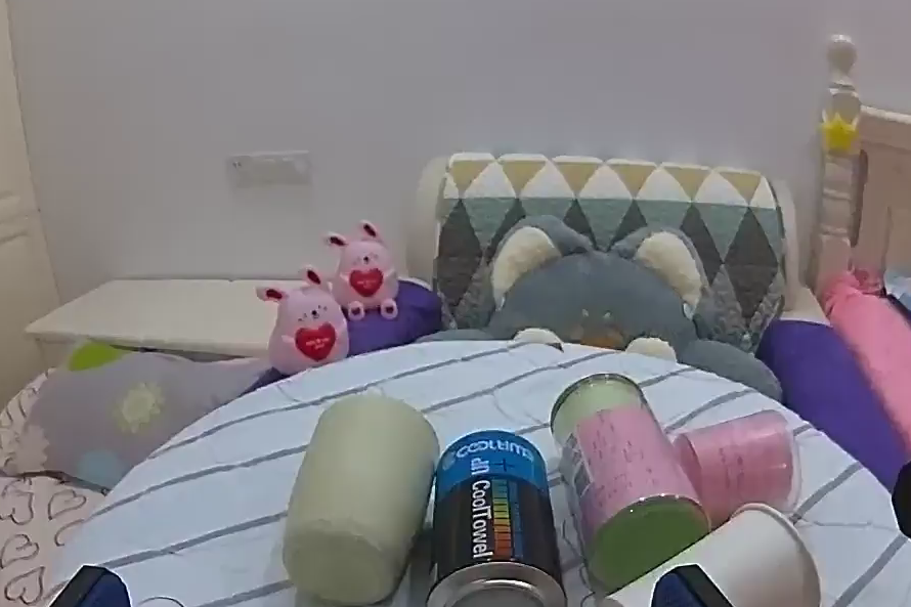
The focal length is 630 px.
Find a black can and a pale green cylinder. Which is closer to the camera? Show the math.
Black can: pixel (500, 595), depth: about 26.8 cm
Pale green cylinder: pixel (362, 484), depth: about 32.3 cm
Compare the depths: 26.8 < 32.3
Closer to the camera: black can
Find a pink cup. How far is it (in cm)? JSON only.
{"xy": [738, 461], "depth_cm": 32.7}
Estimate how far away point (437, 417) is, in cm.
49.6
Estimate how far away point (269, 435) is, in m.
0.49
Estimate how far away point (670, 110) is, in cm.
108.9
